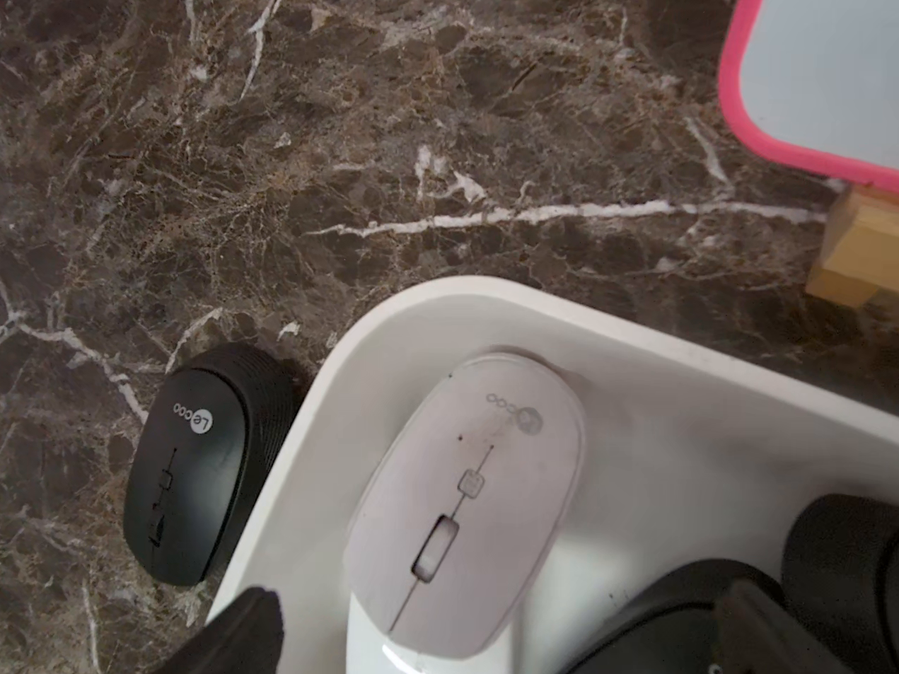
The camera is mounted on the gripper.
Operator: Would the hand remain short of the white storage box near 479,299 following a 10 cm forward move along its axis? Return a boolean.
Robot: false
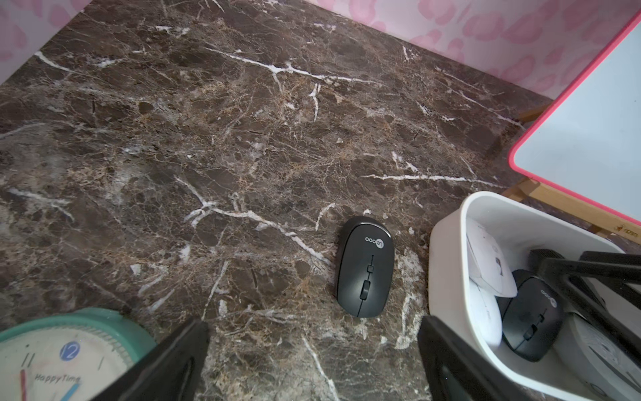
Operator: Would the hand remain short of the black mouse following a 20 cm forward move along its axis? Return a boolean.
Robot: false
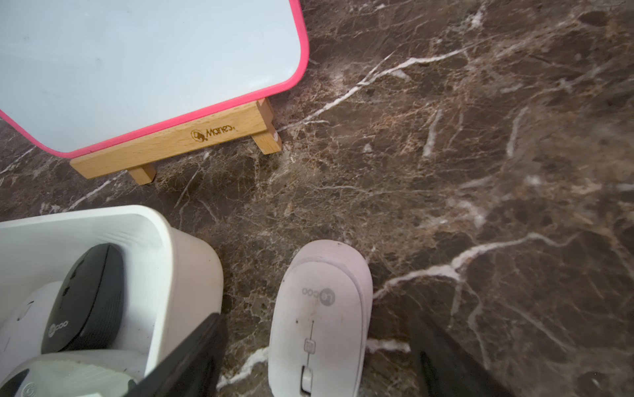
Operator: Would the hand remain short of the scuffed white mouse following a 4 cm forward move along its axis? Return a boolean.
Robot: false
